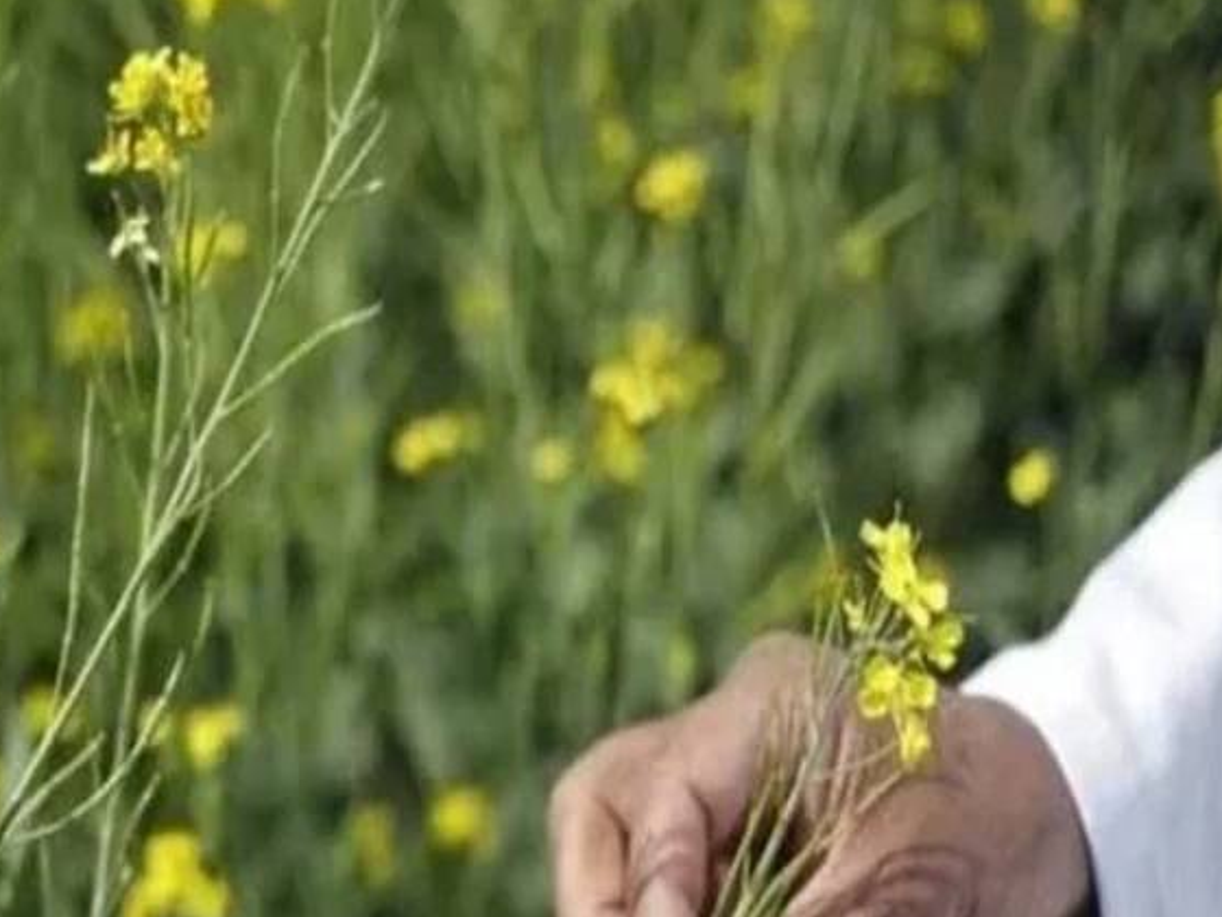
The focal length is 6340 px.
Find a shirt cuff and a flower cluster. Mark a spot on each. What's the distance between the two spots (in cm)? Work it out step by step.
Shirt cuff: at (1109, 802), depth ≈ 142.9 cm
Flower cluster: at (902, 638), depth ≈ 140.3 cm
Gap in the image plane ≈ 6.2 cm
Depth gap = 142.9 − 140.3 = 2.6 cm
Straight-line distance = √(gap in the image plane² + depth gap²) = √(6.2² + 2.6²) = 6.7 cm
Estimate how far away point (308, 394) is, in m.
1.47
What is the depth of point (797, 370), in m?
1.51
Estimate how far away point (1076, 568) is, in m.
1.49
